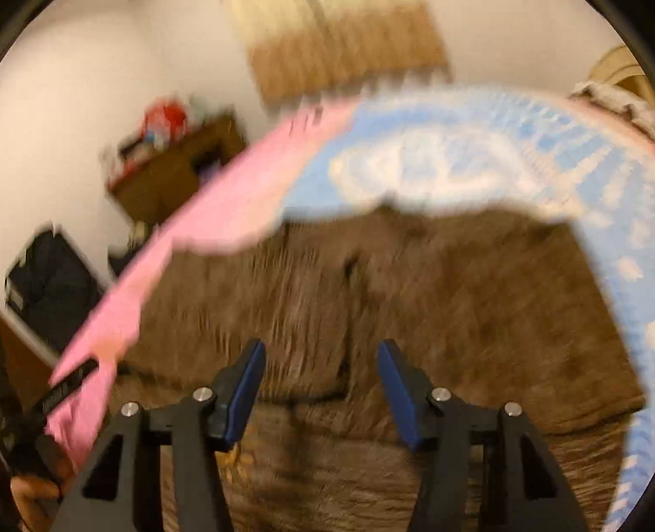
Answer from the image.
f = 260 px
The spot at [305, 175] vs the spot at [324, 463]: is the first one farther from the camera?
Yes.
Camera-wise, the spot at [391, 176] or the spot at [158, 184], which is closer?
spot at [391, 176]
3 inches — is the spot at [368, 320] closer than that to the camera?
No.
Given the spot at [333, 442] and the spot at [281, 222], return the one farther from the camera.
spot at [281, 222]
